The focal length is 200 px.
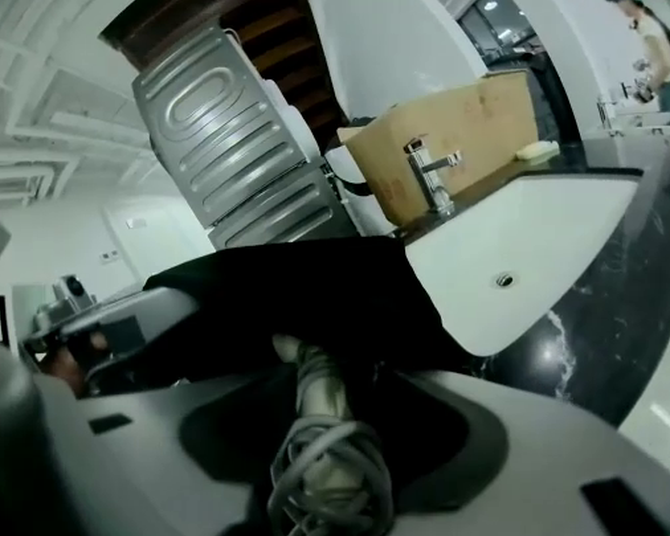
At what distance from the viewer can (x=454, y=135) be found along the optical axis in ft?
1.38

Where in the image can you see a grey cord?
[327, 471]

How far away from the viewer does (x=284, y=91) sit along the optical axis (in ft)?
4.75

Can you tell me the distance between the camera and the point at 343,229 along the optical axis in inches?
29.39

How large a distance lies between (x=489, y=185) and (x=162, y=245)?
2.95 metres

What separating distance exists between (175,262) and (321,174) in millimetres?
2399

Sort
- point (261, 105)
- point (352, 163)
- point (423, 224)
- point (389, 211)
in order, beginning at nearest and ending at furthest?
point (423, 224) < point (261, 105) < point (389, 211) < point (352, 163)

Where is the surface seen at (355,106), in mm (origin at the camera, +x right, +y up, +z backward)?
(204, 1647, -1695)

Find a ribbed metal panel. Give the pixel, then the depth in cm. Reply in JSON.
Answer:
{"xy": [224, 140], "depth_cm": 59.7}

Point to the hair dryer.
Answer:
[303,384]

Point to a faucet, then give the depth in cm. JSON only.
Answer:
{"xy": [432, 170], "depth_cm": 37.2}

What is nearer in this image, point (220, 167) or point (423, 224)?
point (423, 224)

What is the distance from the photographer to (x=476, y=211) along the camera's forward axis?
0.37 meters

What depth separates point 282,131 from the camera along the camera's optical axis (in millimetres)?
612

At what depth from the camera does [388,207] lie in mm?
830

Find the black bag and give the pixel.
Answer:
[291, 299]

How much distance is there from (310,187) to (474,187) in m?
0.53

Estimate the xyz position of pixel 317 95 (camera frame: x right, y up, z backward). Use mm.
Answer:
(-188, 1754, -1652)

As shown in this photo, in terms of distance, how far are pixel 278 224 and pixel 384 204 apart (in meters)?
0.48

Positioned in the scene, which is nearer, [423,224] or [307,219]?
[423,224]

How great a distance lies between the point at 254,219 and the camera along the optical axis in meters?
0.70

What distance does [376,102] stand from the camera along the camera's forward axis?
1.34 meters
